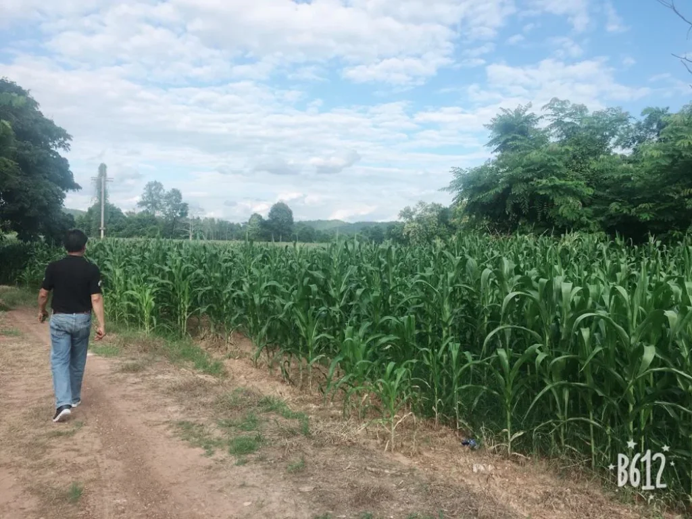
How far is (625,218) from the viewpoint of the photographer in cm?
1312

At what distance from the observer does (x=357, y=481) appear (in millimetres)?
3541

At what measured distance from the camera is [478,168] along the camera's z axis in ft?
50.3

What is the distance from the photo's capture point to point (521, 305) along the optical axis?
4359 millimetres

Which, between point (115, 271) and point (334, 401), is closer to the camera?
point (334, 401)

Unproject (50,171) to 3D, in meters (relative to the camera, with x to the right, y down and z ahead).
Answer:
(-10.12, -3.02, 16.77)

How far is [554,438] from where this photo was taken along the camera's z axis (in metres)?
3.90

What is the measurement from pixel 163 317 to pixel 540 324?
751 cm

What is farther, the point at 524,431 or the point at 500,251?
the point at 500,251

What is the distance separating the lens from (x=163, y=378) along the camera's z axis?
633 cm

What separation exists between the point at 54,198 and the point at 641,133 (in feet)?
66.6

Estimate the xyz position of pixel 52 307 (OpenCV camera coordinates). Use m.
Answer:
(-2.98, 0.49, 4.97)

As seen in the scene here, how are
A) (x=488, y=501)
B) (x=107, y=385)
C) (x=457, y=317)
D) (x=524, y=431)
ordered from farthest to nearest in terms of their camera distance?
(x=107, y=385) > (x=457, y=317) > (x=524, y=431) > (x=488, y=501)

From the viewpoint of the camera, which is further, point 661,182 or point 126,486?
point 661,182

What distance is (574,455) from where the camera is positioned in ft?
12.4

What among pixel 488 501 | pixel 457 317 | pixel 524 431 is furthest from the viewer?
pixel 457 317

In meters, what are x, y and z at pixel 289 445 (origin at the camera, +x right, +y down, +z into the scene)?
(-0.48, 1.57, 4.13)

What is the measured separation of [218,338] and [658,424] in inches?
264

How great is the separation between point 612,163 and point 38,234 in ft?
61.1

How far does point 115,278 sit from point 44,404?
17.5ft

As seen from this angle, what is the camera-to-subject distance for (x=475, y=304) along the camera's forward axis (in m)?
4.80

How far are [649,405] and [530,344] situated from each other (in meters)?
1.11

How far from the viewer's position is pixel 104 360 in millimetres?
7113
